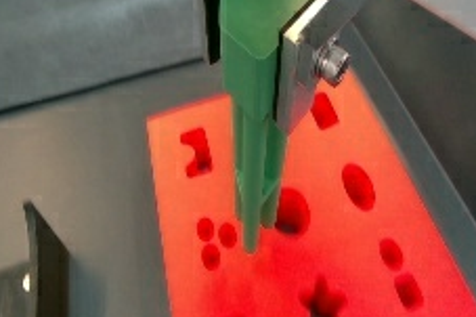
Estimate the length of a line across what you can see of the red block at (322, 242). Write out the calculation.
Physical size ≈ 23.0 cm
Endpoints: (166, 268), (435, 225)
Size in pixels = √((435 − 166)² + (268 − 225)²) = 272 px
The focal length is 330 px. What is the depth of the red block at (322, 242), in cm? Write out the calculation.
Depth = focal length × physical size / size in pixels = 330 × 23.0 / 272 = 27.9 cm
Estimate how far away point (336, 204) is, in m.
0.290
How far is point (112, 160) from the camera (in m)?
0.377
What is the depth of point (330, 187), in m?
0.298
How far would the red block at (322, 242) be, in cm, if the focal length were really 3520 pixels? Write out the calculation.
Depth = focal length × physical size / size in pixels = 3520 × 23.0 / 272 = 297.6 cm
